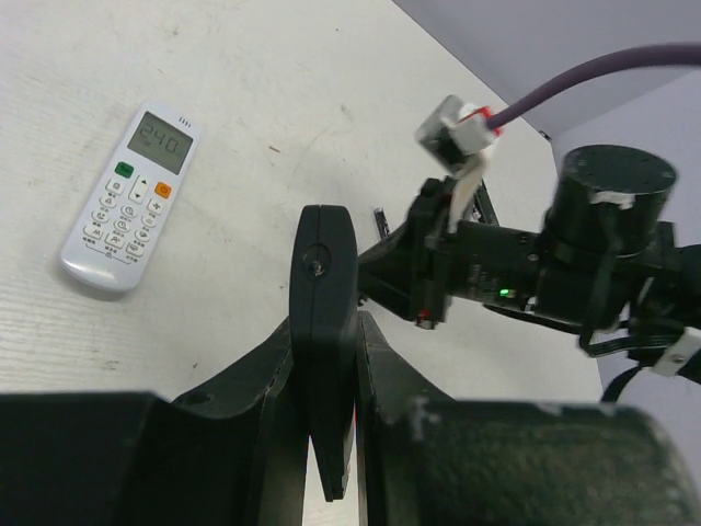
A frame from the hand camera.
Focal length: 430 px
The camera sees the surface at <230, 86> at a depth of 38.4 cm.
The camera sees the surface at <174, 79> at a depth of 34.7 cm.
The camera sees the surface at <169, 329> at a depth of 29.1 cm.
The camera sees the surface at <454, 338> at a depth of 51.1 cm.
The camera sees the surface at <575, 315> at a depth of 27.3 cm.
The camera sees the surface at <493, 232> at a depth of 29.5 cm.
